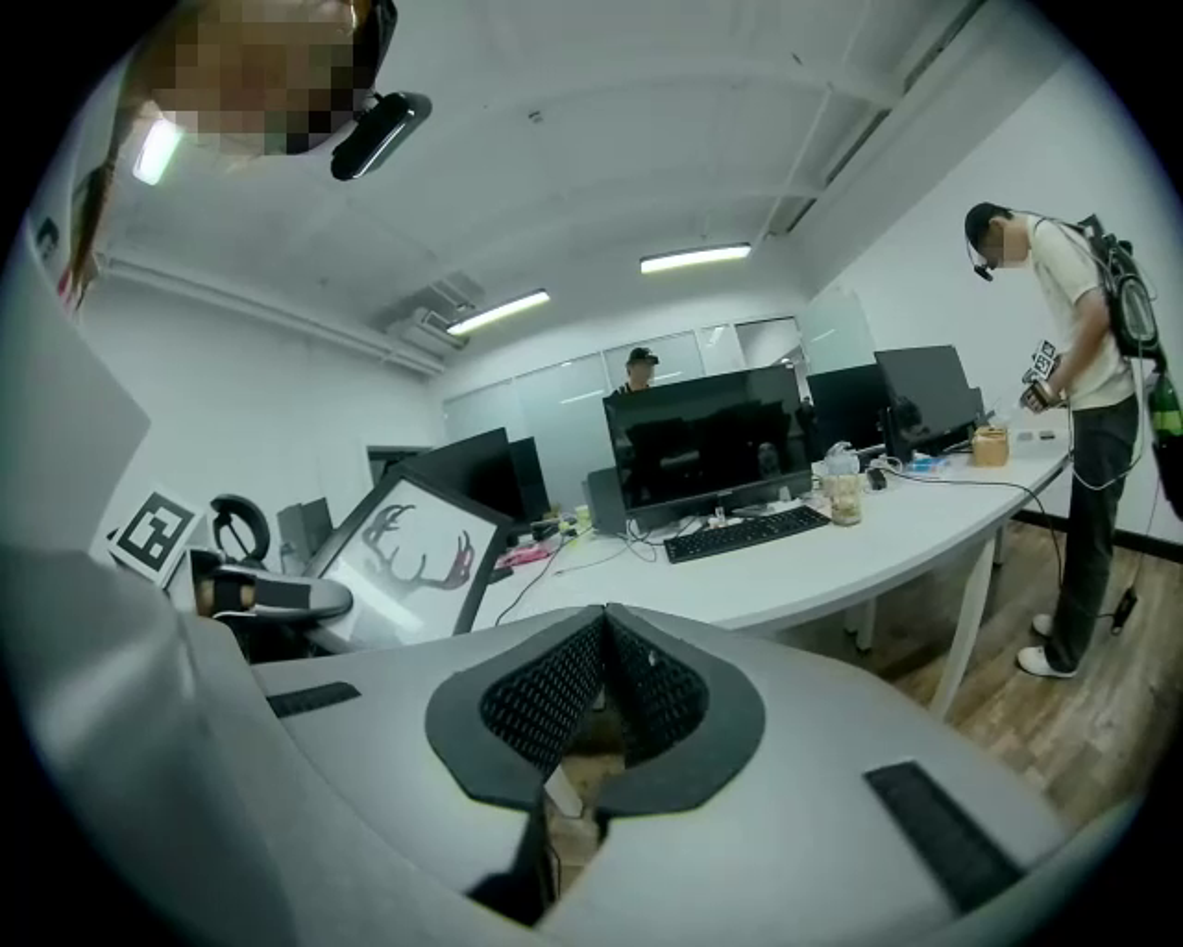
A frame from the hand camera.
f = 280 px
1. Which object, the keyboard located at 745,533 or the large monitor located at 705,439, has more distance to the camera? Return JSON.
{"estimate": "large monitor"}
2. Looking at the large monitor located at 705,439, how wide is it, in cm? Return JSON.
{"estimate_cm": 34.5}
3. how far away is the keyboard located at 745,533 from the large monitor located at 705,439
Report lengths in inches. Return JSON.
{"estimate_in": 11.3}
